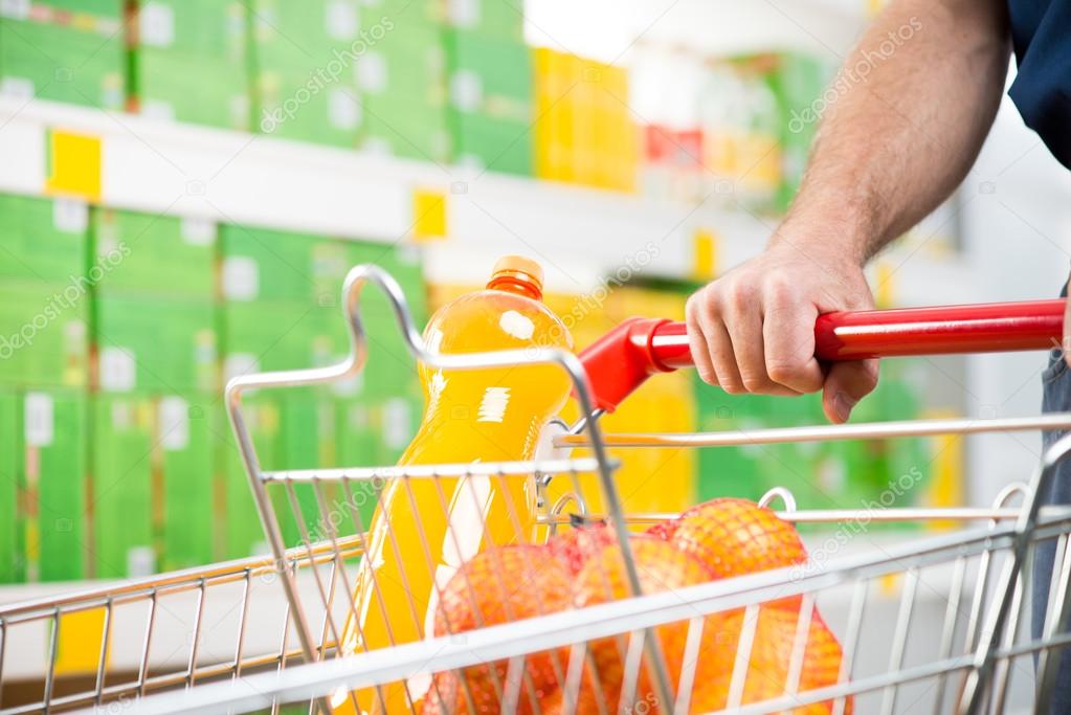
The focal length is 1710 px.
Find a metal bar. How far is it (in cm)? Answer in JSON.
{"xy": [840, 515], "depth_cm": 125.0}
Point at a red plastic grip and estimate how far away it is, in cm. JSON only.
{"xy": [833, 341], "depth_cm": 124.8}
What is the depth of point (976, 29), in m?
1.627
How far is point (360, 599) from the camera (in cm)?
124.8
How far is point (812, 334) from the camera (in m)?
1.256
